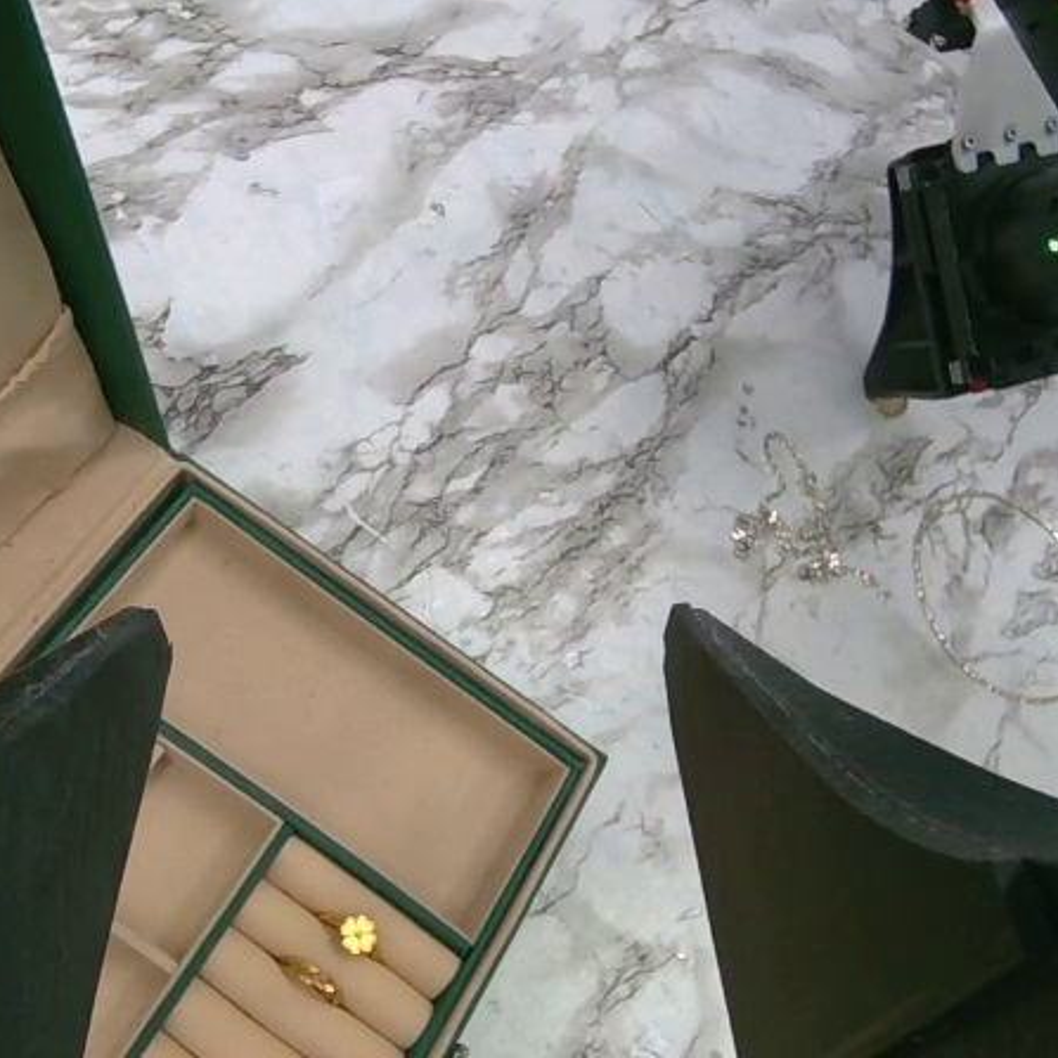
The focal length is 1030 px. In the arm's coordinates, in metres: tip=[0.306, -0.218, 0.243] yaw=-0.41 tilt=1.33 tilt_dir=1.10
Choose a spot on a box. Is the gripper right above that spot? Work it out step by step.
Box: pixel (53, 183)
Where the gripper would land: (275, 812)
Error right in the image ≈ -0.074 m
Error up in the image ≈ 0.122 m
Image right, in the arm's axes = (cos(yaw), sin(yaw)) = (cos(-0.41), sin(-0.41)) = (0.917, -0.399)
Image up, in the arm's axes = (-sin(yaw), cos(yaw)) = (0.399, 0.917)
Move = error right × image right + error up × image up = -0.074 × (0.917, -0.399) + 0.122 × (0.399, 0.917) = (-0.019, 0.141) m
Target = tip + move = (0.306, -0.218) + (-0.019, 0.141) = (0.287, -0.077) m
Length of the move = √((-0.019)² + 0.141²) = 0.142 m
Lined up (within 0.02 m)? 0.142 ≥ 0.02, so no
